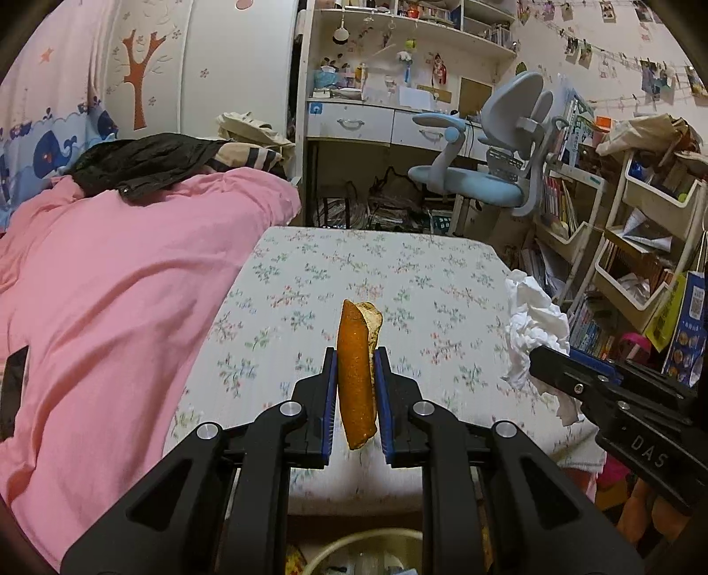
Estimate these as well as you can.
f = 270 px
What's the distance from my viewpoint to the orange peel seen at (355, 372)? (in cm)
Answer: Depth: 11.0cm.
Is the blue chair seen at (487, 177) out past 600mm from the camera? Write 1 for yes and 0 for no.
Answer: 1
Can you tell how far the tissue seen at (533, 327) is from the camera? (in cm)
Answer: Around 12.6cm.
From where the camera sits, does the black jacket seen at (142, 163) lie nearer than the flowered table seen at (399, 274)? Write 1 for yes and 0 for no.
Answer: 0
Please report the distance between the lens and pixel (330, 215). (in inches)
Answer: It's roughly 61.0in from the lens.
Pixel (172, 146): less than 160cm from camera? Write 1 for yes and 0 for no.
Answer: 1
